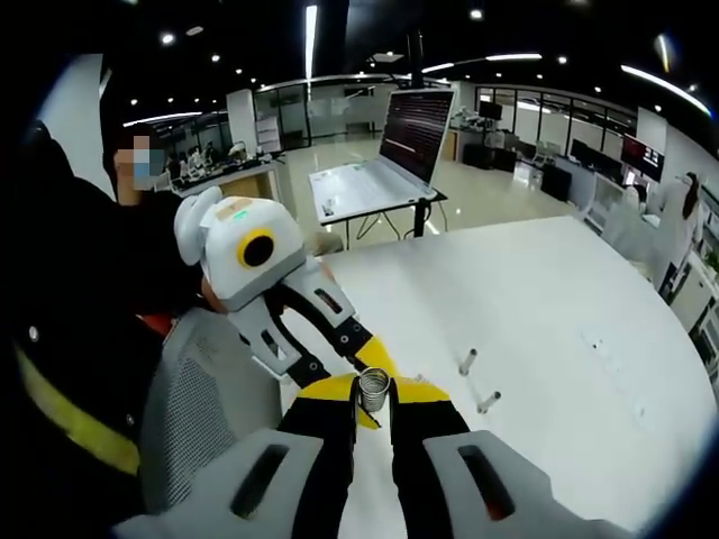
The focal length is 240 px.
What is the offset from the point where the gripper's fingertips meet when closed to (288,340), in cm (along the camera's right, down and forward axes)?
(-6.0, -1.6, 2.9)

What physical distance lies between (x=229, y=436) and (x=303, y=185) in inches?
140.64

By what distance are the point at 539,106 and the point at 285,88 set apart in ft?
20.511

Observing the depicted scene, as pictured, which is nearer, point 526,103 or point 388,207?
point 388,207

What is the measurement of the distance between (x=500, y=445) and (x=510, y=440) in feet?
0.988

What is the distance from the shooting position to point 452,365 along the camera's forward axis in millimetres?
340

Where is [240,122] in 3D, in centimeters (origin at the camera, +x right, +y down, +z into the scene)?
(-319.5, -378.1, 440.7)

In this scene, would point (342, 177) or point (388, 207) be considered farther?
point (342, 177)

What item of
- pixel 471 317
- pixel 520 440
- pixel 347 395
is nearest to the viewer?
pixel 347 395

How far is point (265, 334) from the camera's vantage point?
6.07 inches

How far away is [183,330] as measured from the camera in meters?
0.219

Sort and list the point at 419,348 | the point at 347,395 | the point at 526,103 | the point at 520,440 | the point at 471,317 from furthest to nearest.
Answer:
the point at 526,103
the point at 471,317
the point at 419,348
the point at 520,440
the point at 347,395

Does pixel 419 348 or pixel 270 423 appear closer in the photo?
pixel 270 423

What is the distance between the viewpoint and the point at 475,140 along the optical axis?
407.0cm

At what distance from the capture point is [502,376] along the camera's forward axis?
0.311 meters

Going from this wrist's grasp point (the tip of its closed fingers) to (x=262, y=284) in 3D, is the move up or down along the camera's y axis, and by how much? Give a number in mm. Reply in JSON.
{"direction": "up", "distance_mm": 55}

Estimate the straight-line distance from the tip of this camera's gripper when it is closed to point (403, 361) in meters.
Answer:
0.246

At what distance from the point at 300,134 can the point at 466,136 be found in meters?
3.973

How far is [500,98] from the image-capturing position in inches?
164.29

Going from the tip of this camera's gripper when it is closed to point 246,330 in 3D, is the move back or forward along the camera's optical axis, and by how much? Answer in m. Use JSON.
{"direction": "forward", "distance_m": 0.024}

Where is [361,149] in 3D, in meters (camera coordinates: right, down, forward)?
(-0.179, -2.742, 4.728)

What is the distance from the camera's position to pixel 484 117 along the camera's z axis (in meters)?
3.539

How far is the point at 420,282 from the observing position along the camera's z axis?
496mm

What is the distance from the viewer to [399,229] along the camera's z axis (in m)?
2.100

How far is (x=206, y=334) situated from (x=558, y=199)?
16.089 ft

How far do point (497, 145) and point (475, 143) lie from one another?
1.889 feet

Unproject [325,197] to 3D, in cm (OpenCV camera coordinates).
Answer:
(-10.5, -18.4, 53.8)
